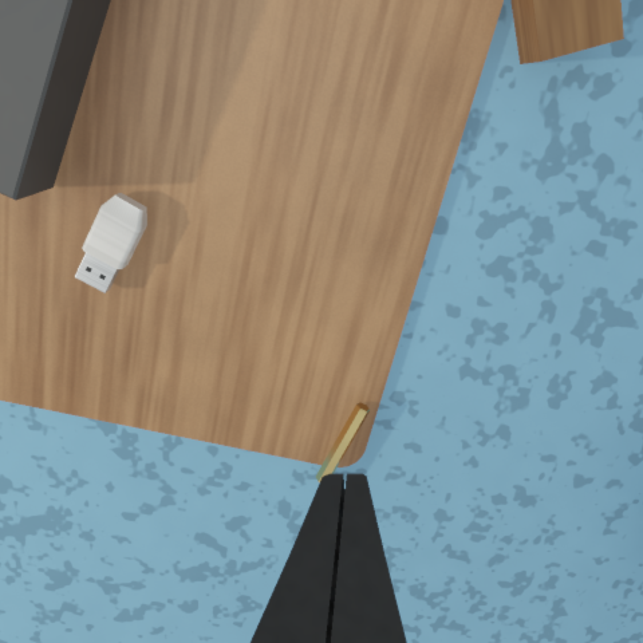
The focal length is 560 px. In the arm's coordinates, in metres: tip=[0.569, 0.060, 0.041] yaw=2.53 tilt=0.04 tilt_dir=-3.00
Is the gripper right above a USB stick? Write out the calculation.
USB stick: at (111, 241)
Spot straight below the gripper: (356, 266)
Offset right in the image: about -0.086 m
Offset up in the image: about 0.015 m
Image right, in the arm's axes = (cos(yaw), sin(yaw)) = (cos(2.53), sin(2.53)) = (-0.819, 0.574)
Image up, in the arm's axes = (-sin(yaw), cos(yaw)) = (-0.574, -0.819)
Move = offset right * image right + offset up * image up = -0.086 * (-0.819, 0.574) + 0.015 * (-0.574, -0.819) = (0.062, -0.062) m
Target = tip + move = (0.569, 0.060) + (0.062, -0.062) = (0.631, -0.002) m
Length of the move = sqrt(0.062^2 + (-0.062)^2) = 0.088 m
Lined up (within 0.02 m)? 0.088 >= 0.02, so no
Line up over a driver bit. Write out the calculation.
Driver bit: at (343, 441)
Spot straight below the gripper: (356, 266)
Offset right in the image: about -0.008 m
Offset up in the image: about -0.075 m
Image right, in the arm's axes = (cos(yaw), sin(yaw)) = (cos(2.53), sin(2.53)) = (-0.819, 0.574)
Image up, in the arm's axes = (-sin(yaw), cos(yaw)) = (-0.574, -0.819)
Move = offset right * image right + offset up * image up = -0.008 * (-0.819, 0.574) + (-0.075) * (-0.574, -0.819) = (0.050, 0.057) m
Target = tip + move = (0.569, 0.060) + (0.050, 0.057) = (0.619, 0.117) m
Length of the move = sqrt(0.050^2 + 0.057^2) = 0.076 m
Lined up already (within 0.02 m)? 0.076 >= 0.02, so no
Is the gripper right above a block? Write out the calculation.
Block: at (564, 27)
Spot straight below the gripper: (356, 266)
Offset right in the image: about 0.065 m
Offset up in the image: about 0.078 m
Image right, in the arm's axes = (cos(yaw), sin(yaw)) = (cos(2.53), sin(2.53)) = (-0.819, 0.574)
Image up, in the arm's axes = (-sin(yaw), cos(yaw)) = (-0.574, -0.819)
Move = offset right * image right + offset up * image up = 0.065 * (-0.819, 0.574) + 0.078 * (-0.574, -0.819) = (-0.098, -0.027) m
Target = tip + move = (0.569, 0.060) + (-0.098, -0.027) = (0.471, 0.033) m
Length of the move = sqrt((-0.098)^2 + (-0.027)^2) = 0.102 m
Lined up (within 0.02 m)? 0.102 >= 0.02, so no
